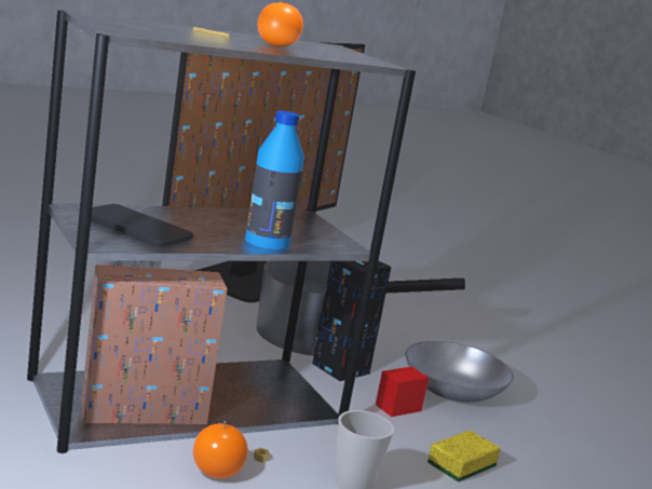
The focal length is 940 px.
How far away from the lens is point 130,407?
127.7 centimetres

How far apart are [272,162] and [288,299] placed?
1.379ft

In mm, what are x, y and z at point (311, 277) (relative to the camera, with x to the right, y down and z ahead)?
(-28, 64, 1789)

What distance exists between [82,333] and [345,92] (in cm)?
80.4

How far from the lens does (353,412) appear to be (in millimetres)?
1256

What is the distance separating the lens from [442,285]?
1702 mm

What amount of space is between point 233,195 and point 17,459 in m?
0.74

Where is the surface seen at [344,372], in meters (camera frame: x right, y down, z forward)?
(0.031, 0.211, 1.550)

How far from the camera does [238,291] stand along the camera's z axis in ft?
6.01

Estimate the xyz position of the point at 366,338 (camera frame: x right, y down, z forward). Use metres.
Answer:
(0.067, 0.155, 1.557)

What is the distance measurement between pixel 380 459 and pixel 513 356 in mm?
636

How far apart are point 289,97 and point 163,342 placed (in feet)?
2.43

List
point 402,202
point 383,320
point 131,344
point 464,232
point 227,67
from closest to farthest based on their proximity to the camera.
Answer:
point 131,344, point 227,67, point 383,320, point 464,232, point 402,202

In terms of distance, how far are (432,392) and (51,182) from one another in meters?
0.69

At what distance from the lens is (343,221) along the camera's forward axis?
97.81 inches

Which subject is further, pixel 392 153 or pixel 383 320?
pixel 383 320

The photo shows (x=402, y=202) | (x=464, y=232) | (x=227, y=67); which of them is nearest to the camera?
(x=227, y=67)

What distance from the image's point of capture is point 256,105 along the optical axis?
5.792 feet

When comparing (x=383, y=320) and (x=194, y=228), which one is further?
(x=383, y=320)

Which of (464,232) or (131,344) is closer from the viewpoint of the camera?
(131,344)

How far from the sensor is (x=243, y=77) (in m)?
1.71

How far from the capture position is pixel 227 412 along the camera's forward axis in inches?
53.64

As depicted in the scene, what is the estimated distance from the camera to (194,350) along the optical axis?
1.28m
